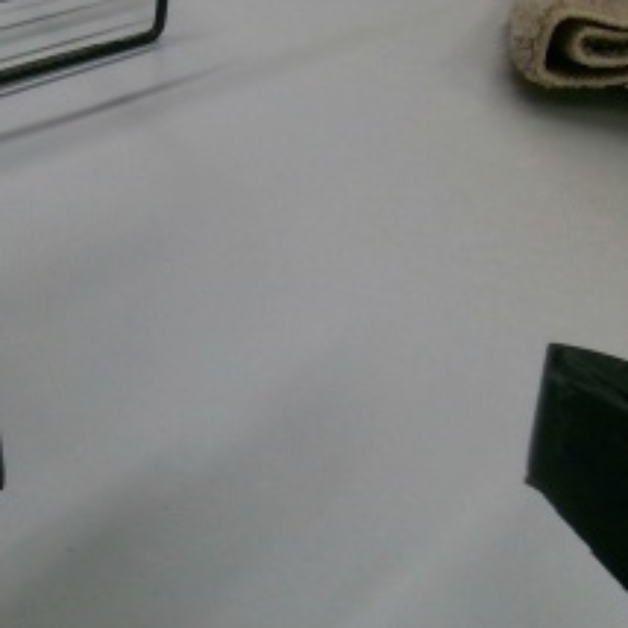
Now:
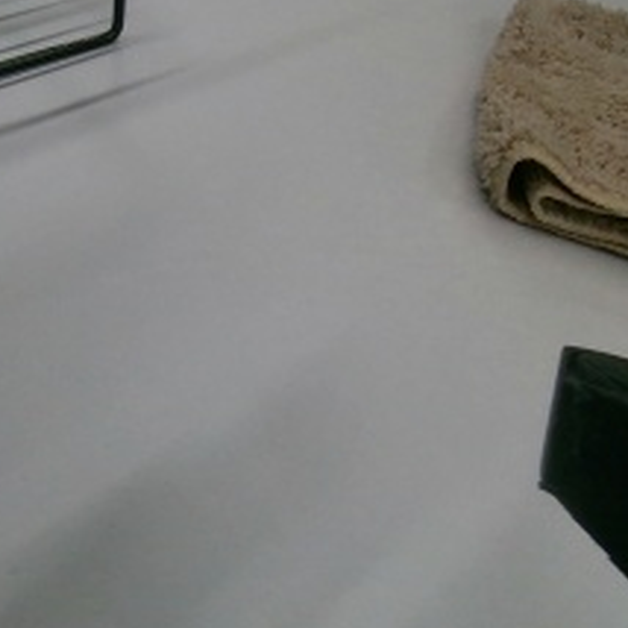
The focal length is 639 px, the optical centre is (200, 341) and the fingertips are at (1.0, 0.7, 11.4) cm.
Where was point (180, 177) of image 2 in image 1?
[223, 171]
